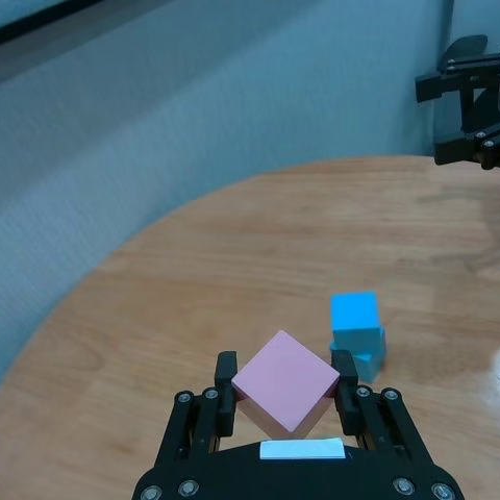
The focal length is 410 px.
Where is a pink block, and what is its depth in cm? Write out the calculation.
Location: (285, 384)
Edges: (255, 422), (315, 355)
Span in the image = √((315 − 255)² + (422 − 355)²) = 90 px
Physical span ≈ 3.6 cm
Distance from the camera = focal length × physical span ÷ span in the image = 410 × 3.6 ÷ 90 = 16.4 cm
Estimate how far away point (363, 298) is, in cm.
27.4
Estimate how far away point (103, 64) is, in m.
0.43
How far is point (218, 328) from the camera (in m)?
0.37
